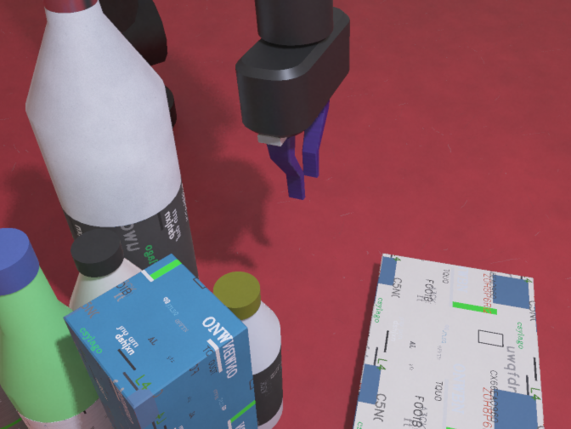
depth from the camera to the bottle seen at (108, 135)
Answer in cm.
Maybe 36.5 centimetres.
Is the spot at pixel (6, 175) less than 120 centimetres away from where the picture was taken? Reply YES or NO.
YES
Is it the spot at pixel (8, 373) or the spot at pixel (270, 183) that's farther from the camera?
I'd go with the spot at pixel (270, 183).
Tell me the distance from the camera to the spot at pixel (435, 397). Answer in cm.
45.2 centimetres from the camera.
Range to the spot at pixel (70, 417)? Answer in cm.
Looks like 35.5 centimetres.
